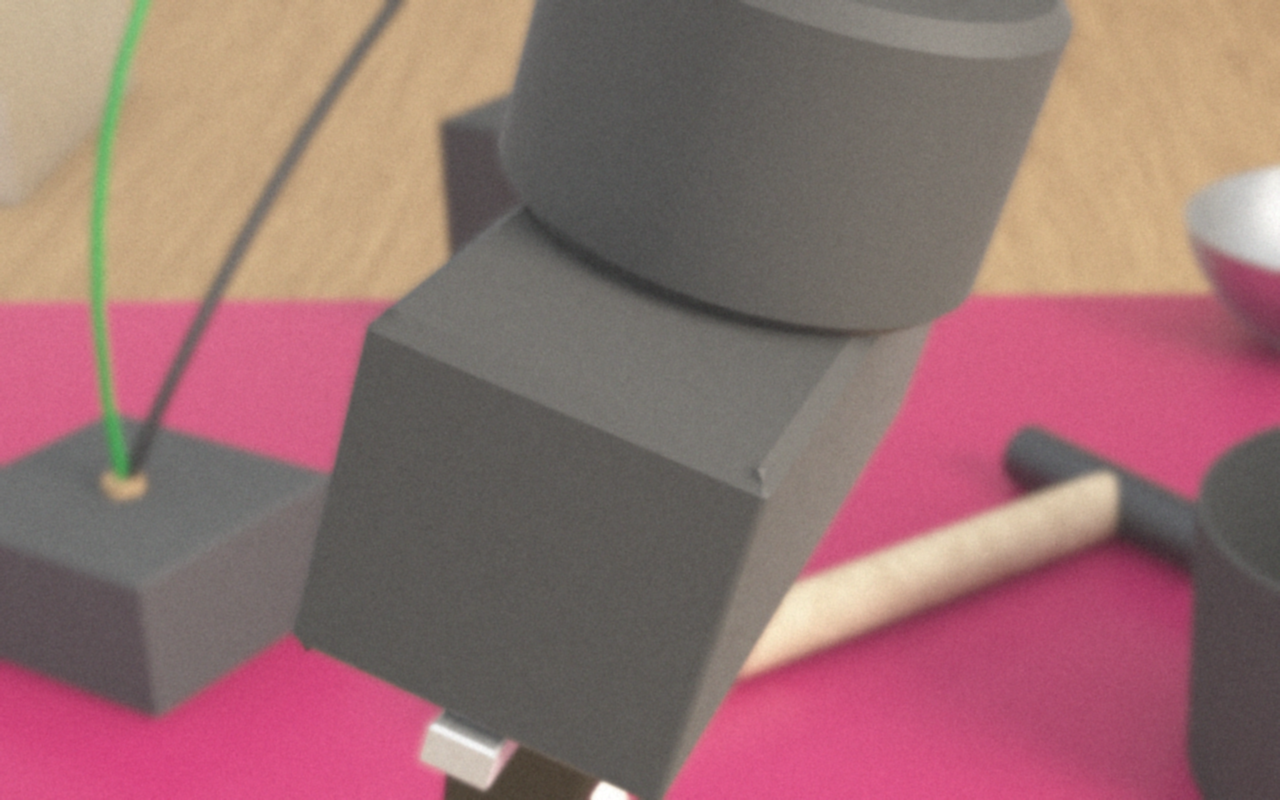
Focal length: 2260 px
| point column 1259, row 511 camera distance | 78.5 centimetres |
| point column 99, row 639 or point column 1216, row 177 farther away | point column 1216, row 177 |
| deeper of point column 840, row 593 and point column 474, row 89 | point column 474, row 89 |
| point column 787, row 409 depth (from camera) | 26.1 centimetres |
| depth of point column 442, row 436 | 25.8 centimetres |
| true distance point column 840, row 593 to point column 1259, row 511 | 15.2 centimetres |
